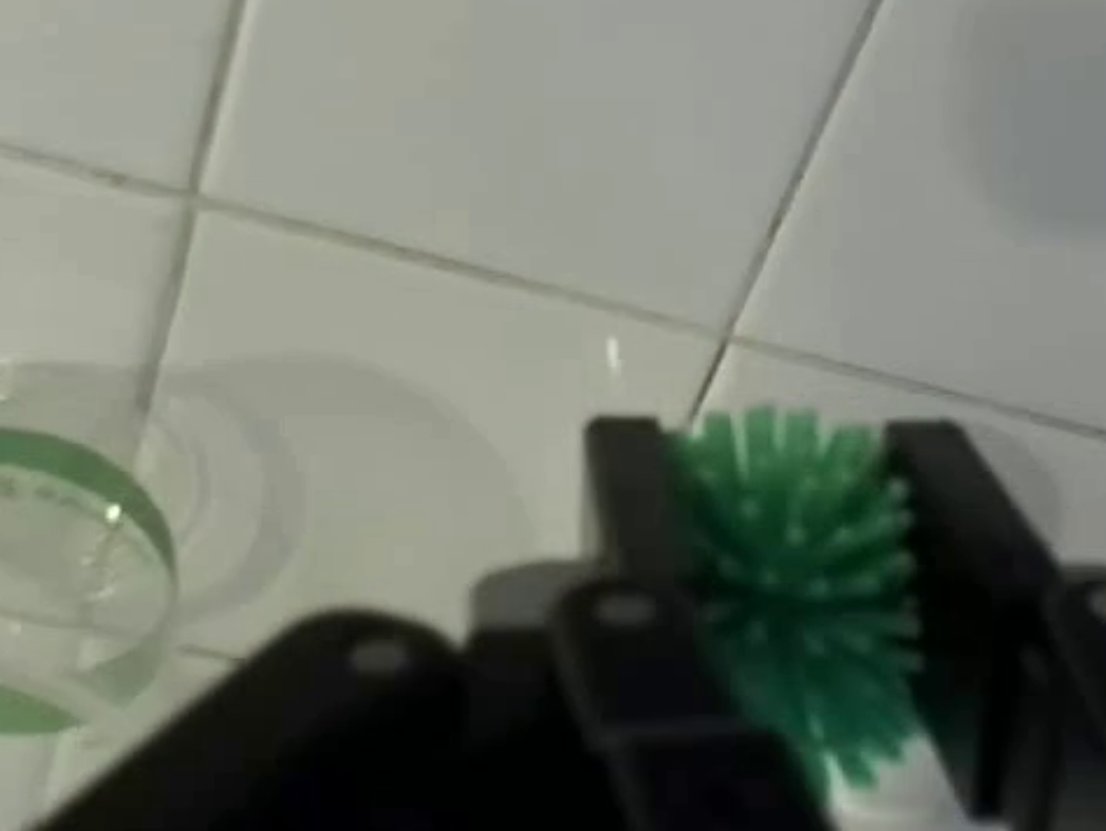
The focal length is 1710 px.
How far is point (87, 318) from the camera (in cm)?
34.2
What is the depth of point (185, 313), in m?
0.34
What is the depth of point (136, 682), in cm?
35.7
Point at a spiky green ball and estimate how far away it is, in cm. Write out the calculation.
Position in the image: (796, 496)
Opposite edges: (781, 411), (835, 773)
Size in the image = sqrt((835 - 781)^2 + (773 - 411)^2) = 366 px
Real size: about 3.5 cm
Depth = focal length * real size / size in the image = 1710 * 3.5 / 366 = 16.4 cm
